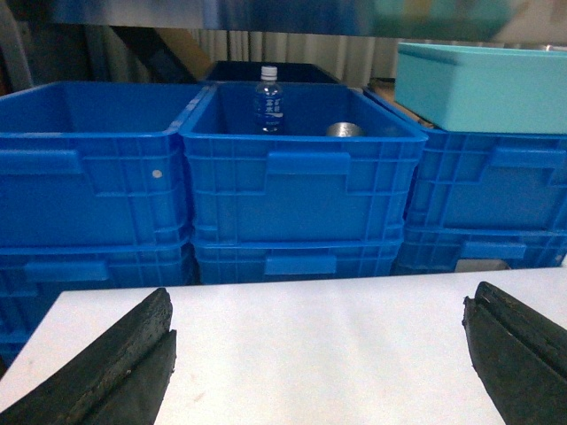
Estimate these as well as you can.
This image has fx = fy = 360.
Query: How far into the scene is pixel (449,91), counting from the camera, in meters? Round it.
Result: Depth: 0.47 meters.
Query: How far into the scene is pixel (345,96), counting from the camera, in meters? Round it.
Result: Depth: 0.83 meters.
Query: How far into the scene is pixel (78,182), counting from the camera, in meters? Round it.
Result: Depth: 0.43 meters.
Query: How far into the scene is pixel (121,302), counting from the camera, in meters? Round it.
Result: Depth: 0.47 meters.
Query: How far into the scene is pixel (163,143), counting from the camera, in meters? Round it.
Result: Depth: 0.42 meters.
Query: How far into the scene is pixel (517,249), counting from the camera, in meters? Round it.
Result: Depth: 0.58 meters.
